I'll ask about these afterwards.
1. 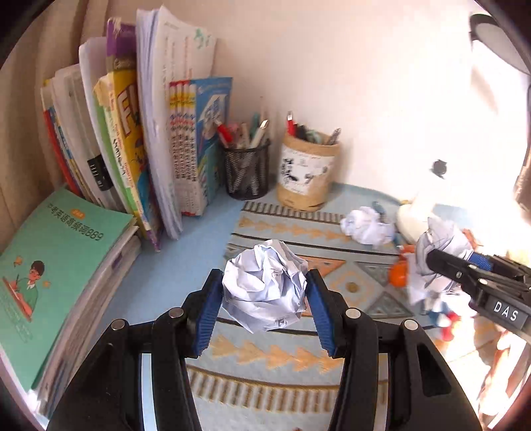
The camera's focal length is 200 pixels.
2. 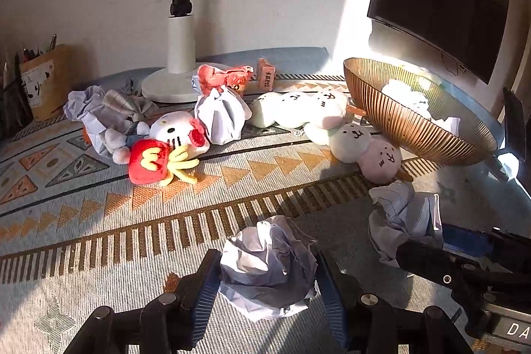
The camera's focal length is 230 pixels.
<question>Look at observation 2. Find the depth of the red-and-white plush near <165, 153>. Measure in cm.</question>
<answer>17.0</answer>
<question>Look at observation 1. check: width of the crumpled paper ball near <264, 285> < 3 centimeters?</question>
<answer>No</answer>
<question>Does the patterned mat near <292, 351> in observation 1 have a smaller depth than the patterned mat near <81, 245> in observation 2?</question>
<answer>No</answer>
